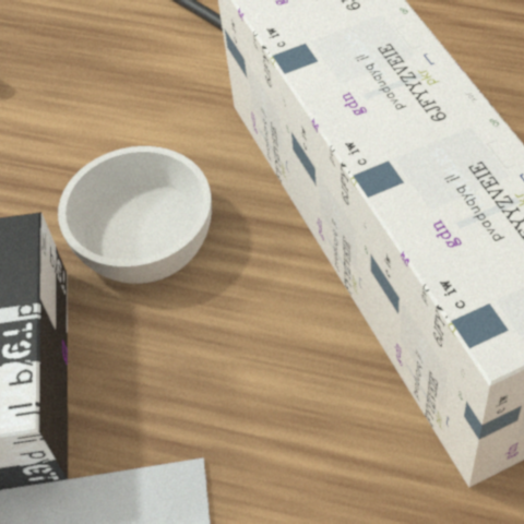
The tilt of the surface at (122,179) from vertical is 19°.
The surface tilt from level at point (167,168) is 79°.
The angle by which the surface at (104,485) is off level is 0°.
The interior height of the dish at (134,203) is 15 millimetres.
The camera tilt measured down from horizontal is 55°.
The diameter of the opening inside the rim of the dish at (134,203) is 50 millimetres.
